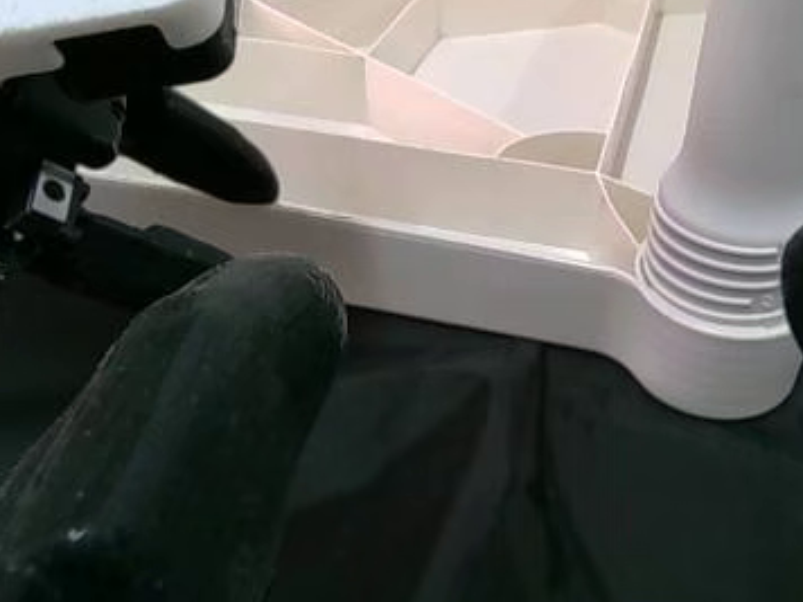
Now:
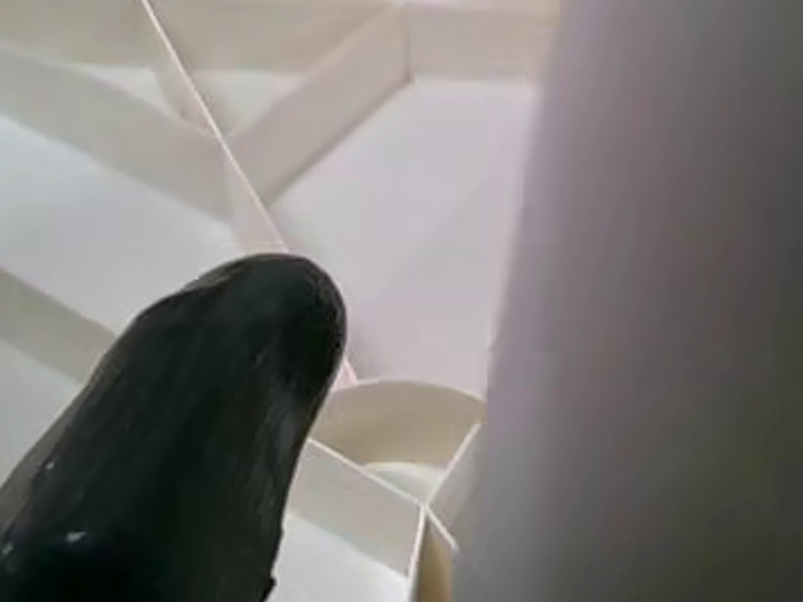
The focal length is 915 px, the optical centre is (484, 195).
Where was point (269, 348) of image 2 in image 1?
on the gripper
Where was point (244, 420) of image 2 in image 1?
on the gripper
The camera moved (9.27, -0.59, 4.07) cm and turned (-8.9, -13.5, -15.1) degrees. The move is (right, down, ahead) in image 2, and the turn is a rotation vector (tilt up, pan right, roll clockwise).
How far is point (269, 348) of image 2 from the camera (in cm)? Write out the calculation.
Match in image 1: it moves with the camera, so can't triangulate
Depth by eye ≈ 7.9 cm
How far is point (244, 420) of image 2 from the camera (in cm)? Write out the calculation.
Match in image 1: it moves with the camera, so can't triangulate
Depth by eye ≈ 7.3 cm
